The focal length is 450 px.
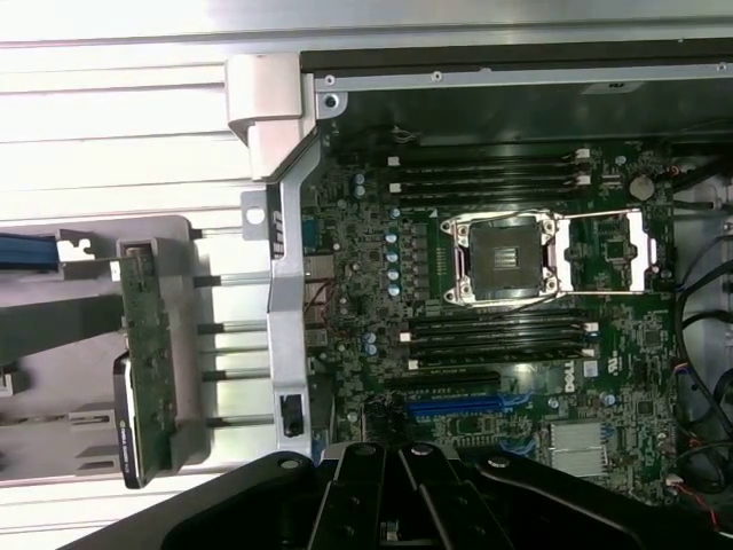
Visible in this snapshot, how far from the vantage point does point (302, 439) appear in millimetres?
212

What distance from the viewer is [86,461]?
348mm

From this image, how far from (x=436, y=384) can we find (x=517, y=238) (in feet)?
0.434

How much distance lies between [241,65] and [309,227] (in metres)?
0.156

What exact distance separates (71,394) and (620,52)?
1.453 ft

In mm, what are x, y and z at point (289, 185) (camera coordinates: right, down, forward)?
(-38, -47, 223)

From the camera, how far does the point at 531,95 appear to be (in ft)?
0.760

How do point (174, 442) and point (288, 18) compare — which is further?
point (288, 18)

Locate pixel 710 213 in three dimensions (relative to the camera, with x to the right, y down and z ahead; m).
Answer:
(0.293, -0.057, 0.379)

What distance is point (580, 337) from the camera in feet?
1.172

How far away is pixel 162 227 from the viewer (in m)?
0.366

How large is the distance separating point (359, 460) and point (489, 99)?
200mm

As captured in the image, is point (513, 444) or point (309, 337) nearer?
point (309, 337)

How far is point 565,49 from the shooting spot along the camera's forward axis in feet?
0.688

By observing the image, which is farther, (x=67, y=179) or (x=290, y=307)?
(x=67, y=179)

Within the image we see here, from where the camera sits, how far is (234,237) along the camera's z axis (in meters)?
0.374

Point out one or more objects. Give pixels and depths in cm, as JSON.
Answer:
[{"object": "CPU socket", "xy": [510, 258], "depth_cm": 36.0}]

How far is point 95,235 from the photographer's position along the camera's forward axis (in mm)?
363
